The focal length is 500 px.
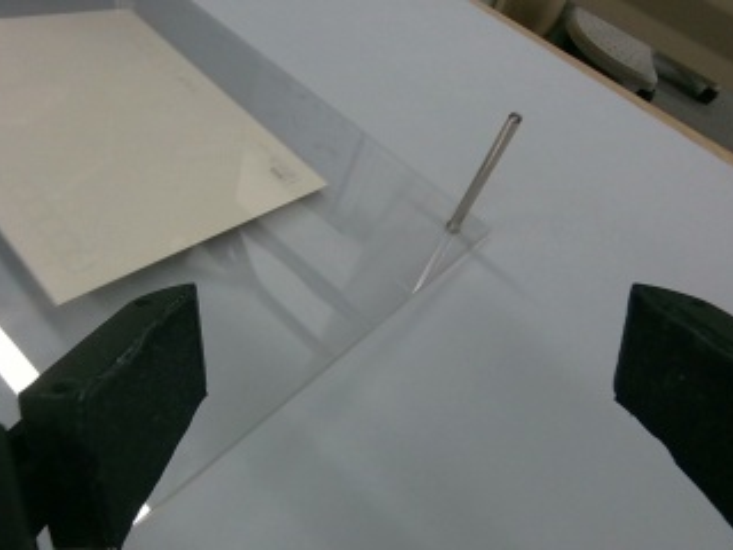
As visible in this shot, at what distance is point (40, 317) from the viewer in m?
0.184

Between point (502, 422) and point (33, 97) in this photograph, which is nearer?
point (502, 422)

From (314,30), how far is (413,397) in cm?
27.0

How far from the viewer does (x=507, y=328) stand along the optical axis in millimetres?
227

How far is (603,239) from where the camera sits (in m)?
0.282

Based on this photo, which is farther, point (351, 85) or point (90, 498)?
point (351, 85)

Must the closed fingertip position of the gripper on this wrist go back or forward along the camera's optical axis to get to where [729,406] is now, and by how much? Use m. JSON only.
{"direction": "back", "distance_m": 0.041}

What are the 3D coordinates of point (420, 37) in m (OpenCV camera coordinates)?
(0.041, -0.179, 0.373)

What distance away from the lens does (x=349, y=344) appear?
0.671 ft

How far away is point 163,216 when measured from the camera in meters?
0.223

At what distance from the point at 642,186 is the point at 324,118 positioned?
0.210 meters

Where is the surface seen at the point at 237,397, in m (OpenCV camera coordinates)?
(-0.047, 0.045, 0.182)

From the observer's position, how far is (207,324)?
196 millimetres

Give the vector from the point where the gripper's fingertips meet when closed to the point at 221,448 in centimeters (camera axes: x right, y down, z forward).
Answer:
(-5.9, 5.3, 5.8)

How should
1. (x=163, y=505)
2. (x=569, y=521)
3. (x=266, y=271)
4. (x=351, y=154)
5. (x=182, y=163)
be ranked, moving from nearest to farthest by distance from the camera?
1. (x=163, y=505)
2. (x=569, y=521)
3. (x=266, y=271)
4. (x=182, y=163)
5. (x=351, y=154)

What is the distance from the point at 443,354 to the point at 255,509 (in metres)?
0.095

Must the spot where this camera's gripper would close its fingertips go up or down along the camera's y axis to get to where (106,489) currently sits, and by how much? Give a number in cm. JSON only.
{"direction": "down", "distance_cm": 2.1}

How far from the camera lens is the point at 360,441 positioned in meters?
0.182

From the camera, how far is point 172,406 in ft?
0.268

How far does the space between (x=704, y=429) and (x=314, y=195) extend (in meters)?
0.201

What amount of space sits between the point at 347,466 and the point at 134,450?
0.116 meters

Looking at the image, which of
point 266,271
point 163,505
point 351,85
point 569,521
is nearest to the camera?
point 163,505

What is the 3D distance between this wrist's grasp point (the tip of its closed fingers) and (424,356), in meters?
0.102

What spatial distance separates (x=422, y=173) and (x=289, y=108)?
8.6 cm

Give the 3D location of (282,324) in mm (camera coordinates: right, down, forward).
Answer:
(-34, 20, 204)

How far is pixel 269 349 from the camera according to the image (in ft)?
0.642
